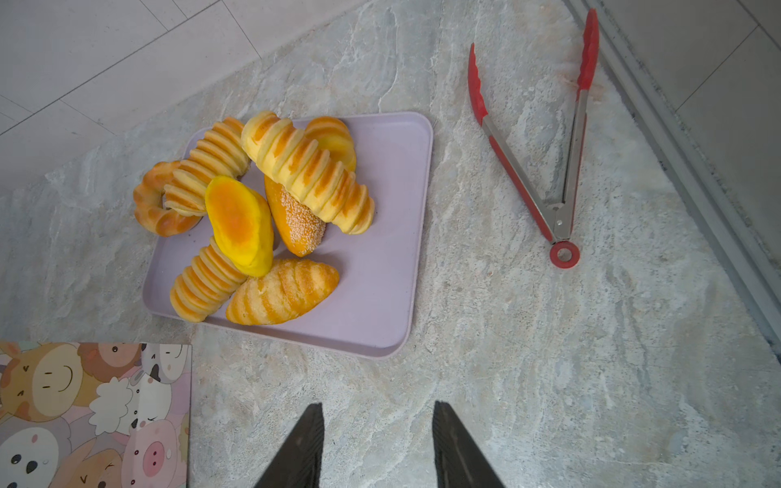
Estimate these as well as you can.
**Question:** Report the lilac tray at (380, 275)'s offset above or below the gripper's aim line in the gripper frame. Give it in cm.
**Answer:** Down by 6.0 cm.

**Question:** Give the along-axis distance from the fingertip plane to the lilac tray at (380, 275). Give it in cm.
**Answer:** 20.4 cm.

